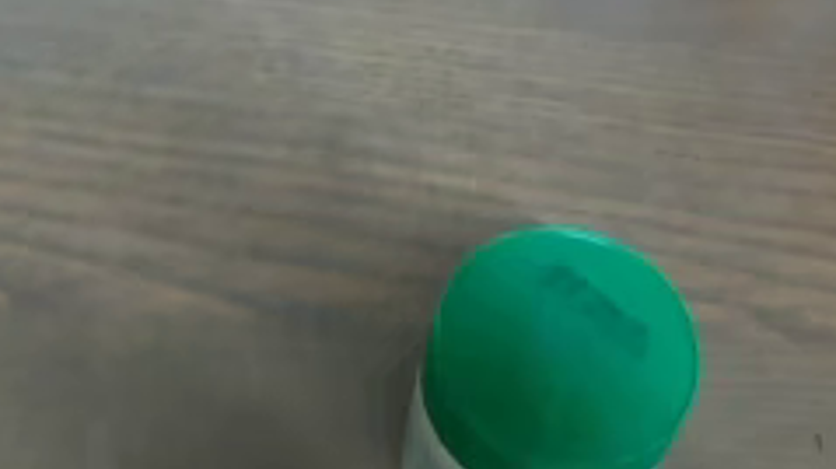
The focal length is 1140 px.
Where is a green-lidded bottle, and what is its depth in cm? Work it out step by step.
Location: (557, 383)
Endpoints: (429, 348), (658, 462)
Size in pixels = √((658 - 429)² + (462 - 348)²) = 256 px
True size ≈ 6.0 cm
Distance from the camera = focal length × true size / size in pixels = 1140 × 6.0 / 256 = 26.7 cm
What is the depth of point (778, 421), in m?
0.360
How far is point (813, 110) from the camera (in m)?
0.440
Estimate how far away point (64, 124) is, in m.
0.386
